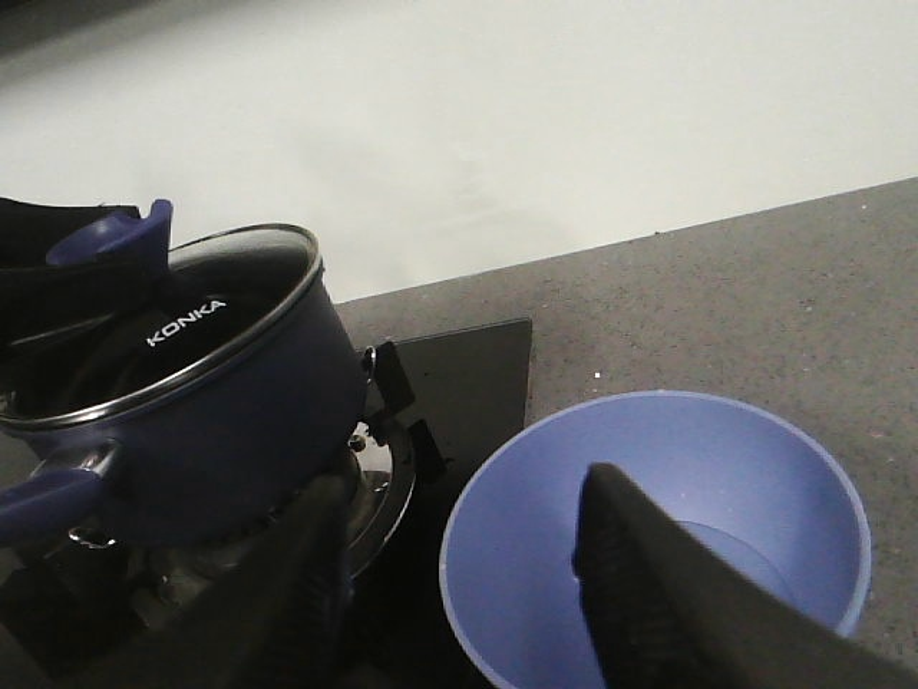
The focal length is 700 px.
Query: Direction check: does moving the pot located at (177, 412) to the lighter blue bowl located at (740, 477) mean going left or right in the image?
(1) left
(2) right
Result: 2
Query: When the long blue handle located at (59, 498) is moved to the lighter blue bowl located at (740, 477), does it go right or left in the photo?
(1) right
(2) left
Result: 1
